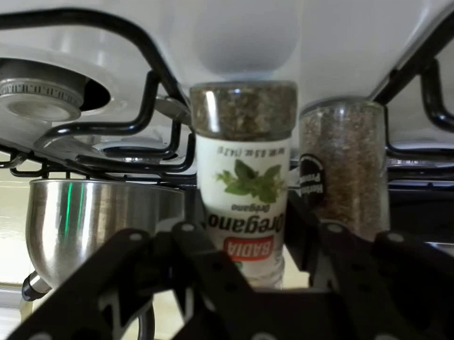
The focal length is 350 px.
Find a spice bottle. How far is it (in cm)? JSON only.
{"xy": [245, 110], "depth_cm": 12.6}
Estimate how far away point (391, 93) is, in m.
0.164
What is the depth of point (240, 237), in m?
0.138
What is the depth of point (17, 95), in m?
0.235
